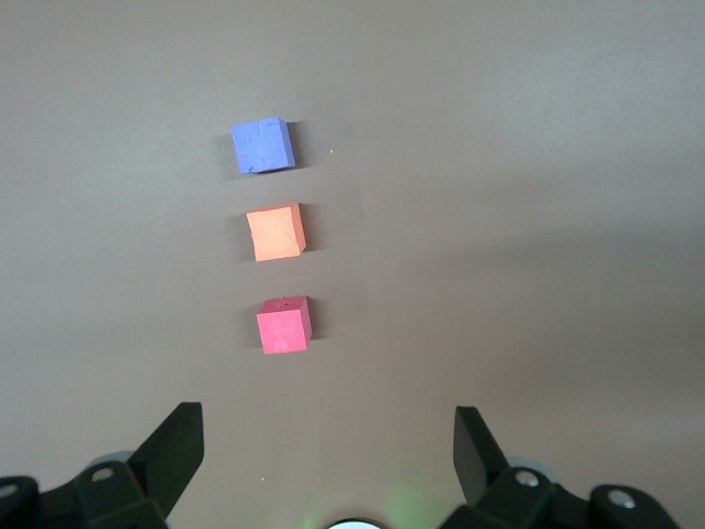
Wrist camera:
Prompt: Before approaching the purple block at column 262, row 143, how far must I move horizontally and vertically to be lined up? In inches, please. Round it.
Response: Correction is 4 inches to the left and 7 inches up.

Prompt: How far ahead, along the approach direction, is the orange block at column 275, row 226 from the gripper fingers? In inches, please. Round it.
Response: Roughly 15 inches.

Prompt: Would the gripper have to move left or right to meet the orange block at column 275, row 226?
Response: For the orange block at column 275, row 226, it's left.

